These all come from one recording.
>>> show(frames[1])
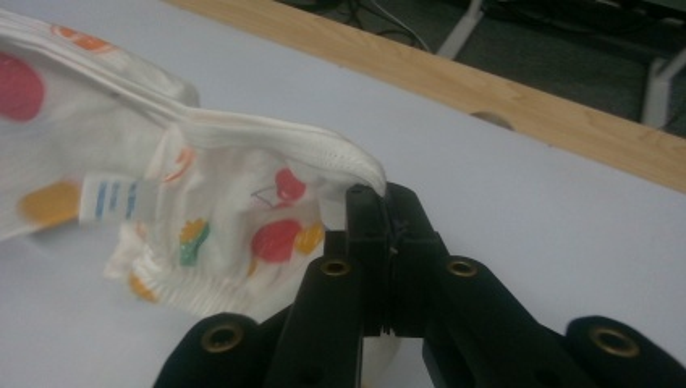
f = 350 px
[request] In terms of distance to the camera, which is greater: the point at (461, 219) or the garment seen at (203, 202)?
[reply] point at (461, 219)
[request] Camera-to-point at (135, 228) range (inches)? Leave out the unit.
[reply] 7.2
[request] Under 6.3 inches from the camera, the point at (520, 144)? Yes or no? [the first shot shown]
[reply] no
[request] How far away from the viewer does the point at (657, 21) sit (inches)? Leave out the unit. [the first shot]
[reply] 56.1
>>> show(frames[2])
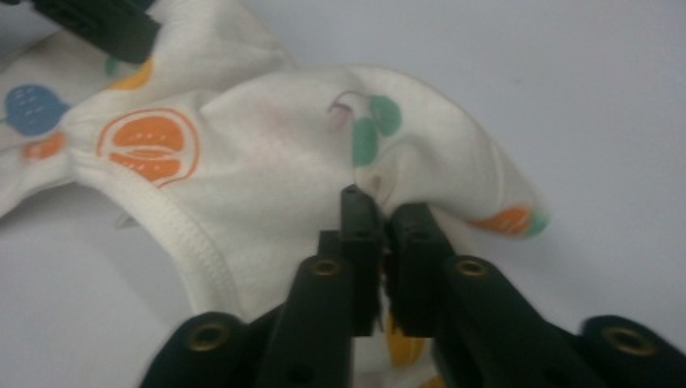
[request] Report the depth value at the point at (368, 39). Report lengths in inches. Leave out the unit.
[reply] 8.4
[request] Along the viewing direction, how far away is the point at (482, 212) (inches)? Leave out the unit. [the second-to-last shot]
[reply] 10.0
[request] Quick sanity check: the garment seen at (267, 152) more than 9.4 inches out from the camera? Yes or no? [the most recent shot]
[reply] no
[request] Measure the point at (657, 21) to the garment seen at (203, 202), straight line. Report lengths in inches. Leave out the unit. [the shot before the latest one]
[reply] 77.9
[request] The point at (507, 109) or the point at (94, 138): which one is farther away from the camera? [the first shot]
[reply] point at (507, 109)
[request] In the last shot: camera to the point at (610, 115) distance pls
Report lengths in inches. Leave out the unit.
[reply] 7.1
